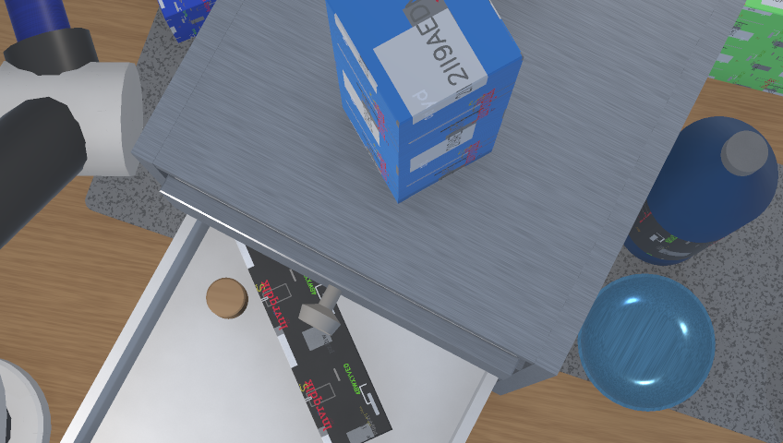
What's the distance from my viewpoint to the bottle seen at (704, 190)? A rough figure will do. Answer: ~40 inches
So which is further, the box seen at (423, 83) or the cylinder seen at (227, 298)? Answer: The cylinder
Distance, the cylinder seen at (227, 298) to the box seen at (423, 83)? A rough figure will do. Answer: ~15 inches
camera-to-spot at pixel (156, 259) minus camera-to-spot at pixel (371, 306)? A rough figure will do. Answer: ~16 inches
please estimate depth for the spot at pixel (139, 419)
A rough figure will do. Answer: ~38 inches
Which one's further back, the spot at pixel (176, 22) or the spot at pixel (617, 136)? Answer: The spot at pixel (176, 22)
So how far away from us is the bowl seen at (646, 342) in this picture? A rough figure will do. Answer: ~49 inches
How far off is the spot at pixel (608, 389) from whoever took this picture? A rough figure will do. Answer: ~48 inches
